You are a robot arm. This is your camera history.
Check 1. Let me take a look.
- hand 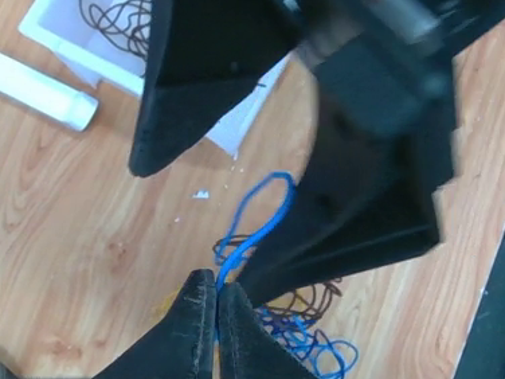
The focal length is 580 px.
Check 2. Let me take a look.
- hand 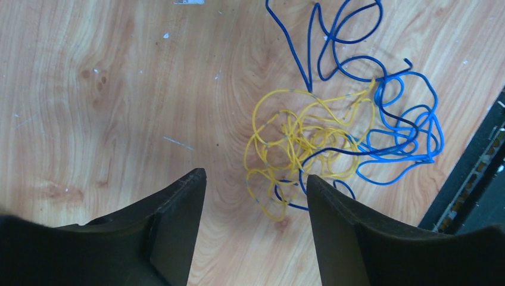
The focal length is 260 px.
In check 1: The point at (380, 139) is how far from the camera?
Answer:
Somewhere near 113 millimetres.
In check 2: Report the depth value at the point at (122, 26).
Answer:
About 157 millimetres from the camera.
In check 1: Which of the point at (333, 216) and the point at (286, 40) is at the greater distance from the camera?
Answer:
The point at (286, 40), it's more distant.
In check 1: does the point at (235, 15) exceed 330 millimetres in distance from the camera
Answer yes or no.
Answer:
No
